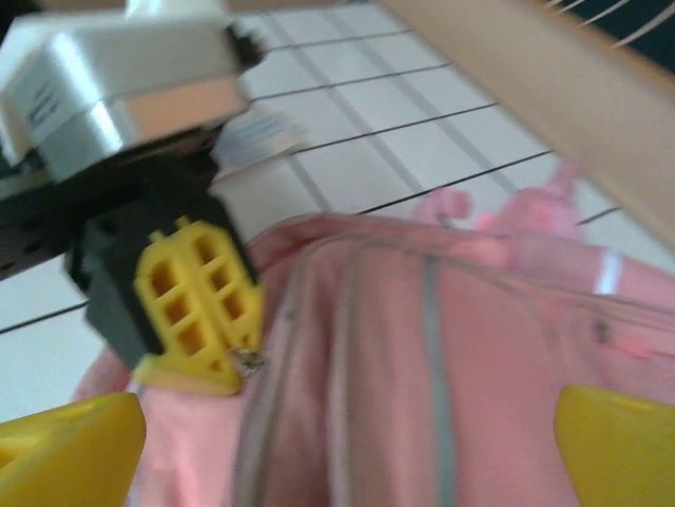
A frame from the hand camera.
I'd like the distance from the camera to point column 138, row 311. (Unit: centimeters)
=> 13.3 cm
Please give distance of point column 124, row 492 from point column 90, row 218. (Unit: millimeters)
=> 89 mm
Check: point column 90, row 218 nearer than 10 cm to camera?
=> no
